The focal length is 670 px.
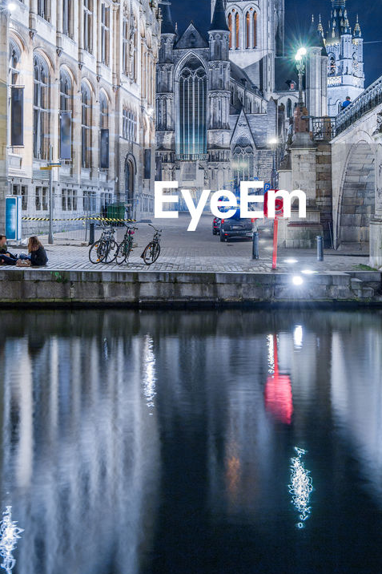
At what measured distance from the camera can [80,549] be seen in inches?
202

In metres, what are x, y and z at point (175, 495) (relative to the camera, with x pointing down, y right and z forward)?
(1.79, -0.13, 6.10)

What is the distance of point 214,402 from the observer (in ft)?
29.7

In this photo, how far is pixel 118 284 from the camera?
15.9 meters

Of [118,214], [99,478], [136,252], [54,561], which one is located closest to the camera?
[54,561]

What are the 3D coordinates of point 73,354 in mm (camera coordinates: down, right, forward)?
(1115, -1982, 11651)

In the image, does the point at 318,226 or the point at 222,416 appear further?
the point at 318,226

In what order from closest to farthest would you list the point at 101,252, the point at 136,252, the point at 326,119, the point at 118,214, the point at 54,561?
the point at 54,561 < the point at 101,252 < the point at 136,252 < the point at 326,119 < the point at 118,214

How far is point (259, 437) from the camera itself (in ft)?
25.1

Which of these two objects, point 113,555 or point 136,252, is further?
point 136,252

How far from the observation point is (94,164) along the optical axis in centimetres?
3660

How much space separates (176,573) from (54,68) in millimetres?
28740

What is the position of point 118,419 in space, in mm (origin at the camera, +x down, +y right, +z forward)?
(1551, -850, 8273)

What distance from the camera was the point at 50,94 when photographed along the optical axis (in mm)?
30243

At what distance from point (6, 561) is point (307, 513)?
7.75ft

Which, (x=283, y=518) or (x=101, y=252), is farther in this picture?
(x=101, y=252)

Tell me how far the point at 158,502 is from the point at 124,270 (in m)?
10.7

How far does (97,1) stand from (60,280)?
26604mm

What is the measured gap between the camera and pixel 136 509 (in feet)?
19.1

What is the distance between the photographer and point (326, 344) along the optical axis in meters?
12.4

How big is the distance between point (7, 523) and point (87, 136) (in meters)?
33.2

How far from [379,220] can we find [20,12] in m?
17.4

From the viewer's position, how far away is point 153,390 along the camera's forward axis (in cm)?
957
